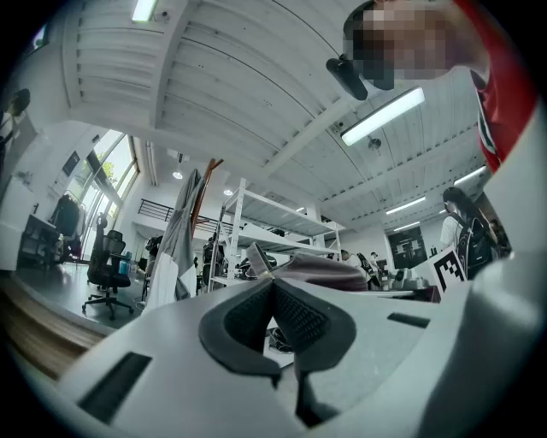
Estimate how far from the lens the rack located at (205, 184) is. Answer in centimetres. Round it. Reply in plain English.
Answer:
From the lens, the rack located at (205, 184) is about 63 centimetres away.
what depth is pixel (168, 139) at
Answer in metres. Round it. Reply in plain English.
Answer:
Pixel (168, 139) is at a depth of 1.35 metres.
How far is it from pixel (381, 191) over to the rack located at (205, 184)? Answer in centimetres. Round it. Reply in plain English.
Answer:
A straight line from pixel (381, 191) to the rack located at (205, 184) would be 390 centimetres long.
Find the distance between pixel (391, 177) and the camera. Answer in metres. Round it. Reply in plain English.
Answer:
Relative to the camera, pixel (391, 177) sits at a depth of 2.17 metres.
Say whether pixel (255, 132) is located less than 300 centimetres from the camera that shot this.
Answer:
yep
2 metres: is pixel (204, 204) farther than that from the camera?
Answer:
yep
